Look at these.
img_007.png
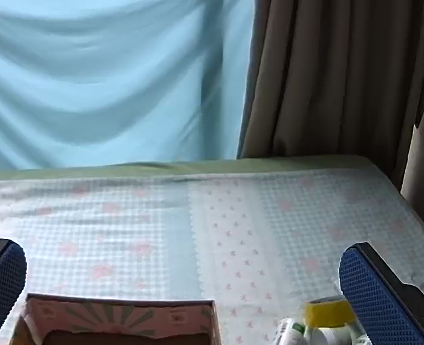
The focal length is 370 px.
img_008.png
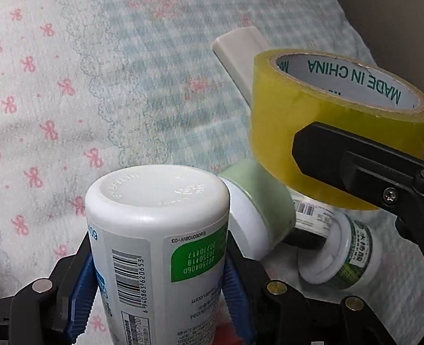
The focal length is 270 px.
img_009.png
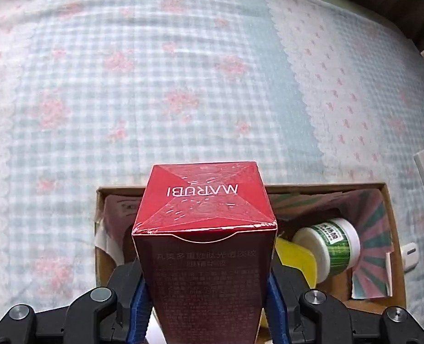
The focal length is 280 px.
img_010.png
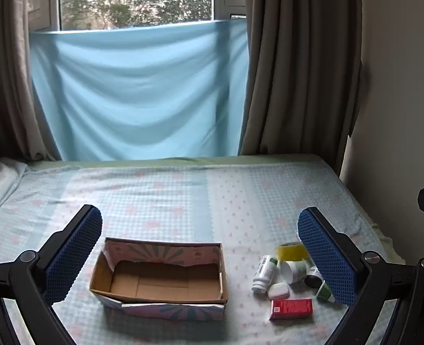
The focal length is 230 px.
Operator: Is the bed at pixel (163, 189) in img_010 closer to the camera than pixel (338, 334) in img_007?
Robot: no
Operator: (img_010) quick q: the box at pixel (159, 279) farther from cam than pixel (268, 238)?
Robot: no
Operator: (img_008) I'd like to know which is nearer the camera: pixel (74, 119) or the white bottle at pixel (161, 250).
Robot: the white bottle at pixel (161, 250)
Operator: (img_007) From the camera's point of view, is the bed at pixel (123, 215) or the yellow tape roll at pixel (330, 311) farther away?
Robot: the bed
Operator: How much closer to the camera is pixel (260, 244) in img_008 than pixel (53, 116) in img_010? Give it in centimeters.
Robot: 94.1 cm
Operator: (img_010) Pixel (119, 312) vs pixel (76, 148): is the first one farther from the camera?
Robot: no
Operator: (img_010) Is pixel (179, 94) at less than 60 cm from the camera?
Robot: no
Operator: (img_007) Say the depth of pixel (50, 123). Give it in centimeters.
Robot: 119.4 cm
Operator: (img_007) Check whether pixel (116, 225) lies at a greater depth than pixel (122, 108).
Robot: no
